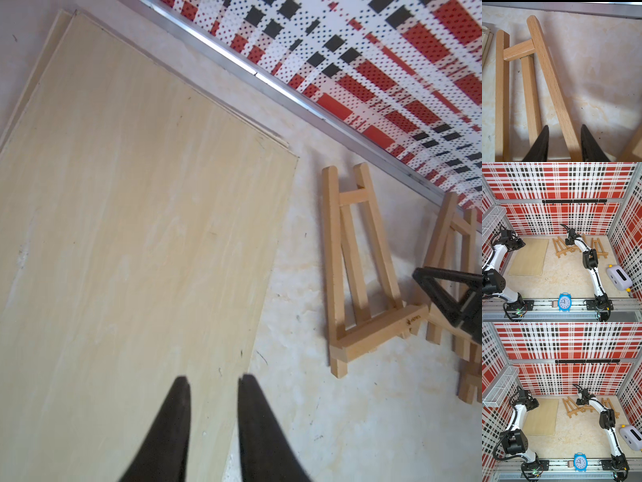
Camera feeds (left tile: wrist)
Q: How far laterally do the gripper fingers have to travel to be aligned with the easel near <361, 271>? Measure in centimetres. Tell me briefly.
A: Something like 23.3 centimetres right.
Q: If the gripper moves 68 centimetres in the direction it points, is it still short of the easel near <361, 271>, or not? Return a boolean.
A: False
